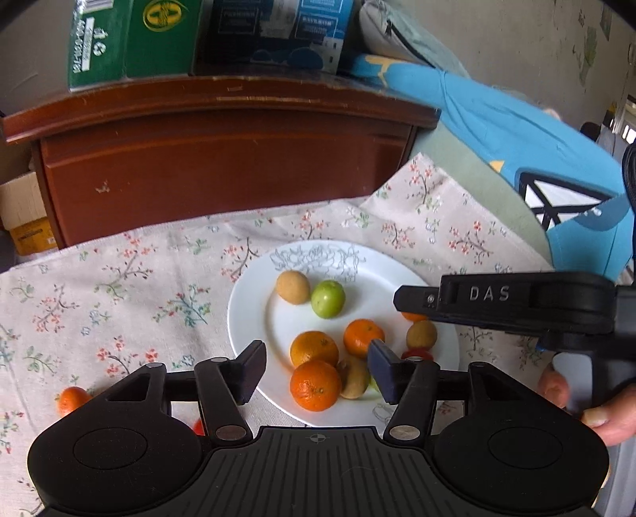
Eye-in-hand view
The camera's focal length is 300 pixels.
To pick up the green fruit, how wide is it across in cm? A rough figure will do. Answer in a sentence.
Side to side, the width of the green fruit is about 3 cm.
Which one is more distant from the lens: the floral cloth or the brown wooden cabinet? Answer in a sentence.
For the floral cloth versus the brown wooden cabinet, the deeper object is the brown wooden cabinet.
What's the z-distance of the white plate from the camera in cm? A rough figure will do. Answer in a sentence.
In this image, the depth of the white plate is roughly 24 cm.
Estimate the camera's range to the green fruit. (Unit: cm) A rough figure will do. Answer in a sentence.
From where the picture was taken, the green fruit is about 24 cm away.
